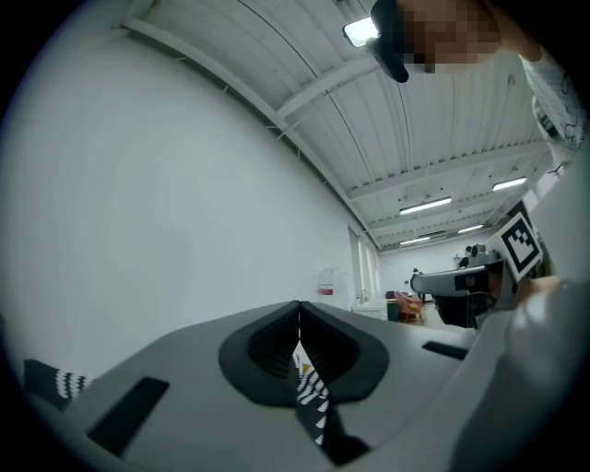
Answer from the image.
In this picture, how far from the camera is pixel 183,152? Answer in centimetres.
61 cm
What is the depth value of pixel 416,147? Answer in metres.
1.47 m
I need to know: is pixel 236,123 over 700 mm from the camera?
yes
